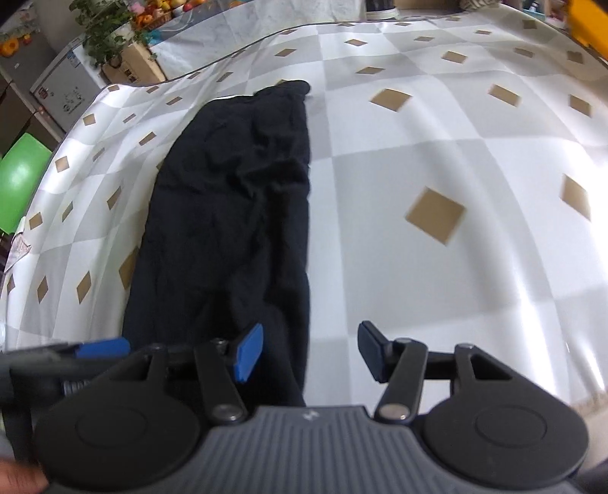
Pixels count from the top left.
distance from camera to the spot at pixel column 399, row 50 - 467 millimetres.
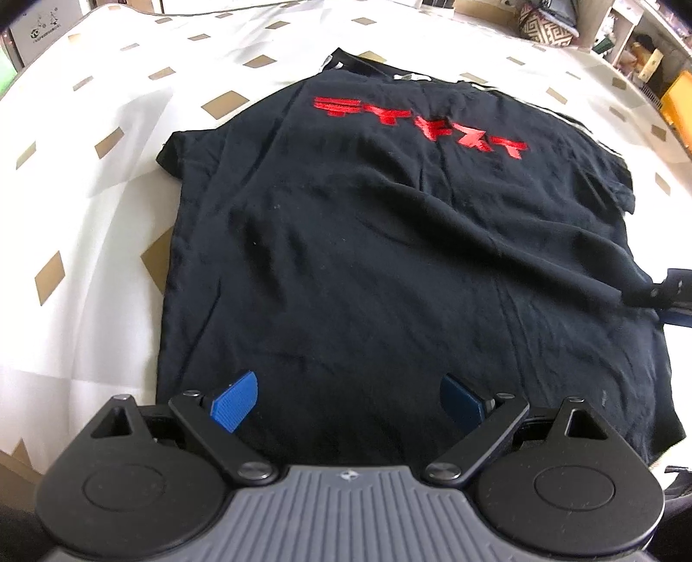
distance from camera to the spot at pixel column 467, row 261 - 214 millimetres.
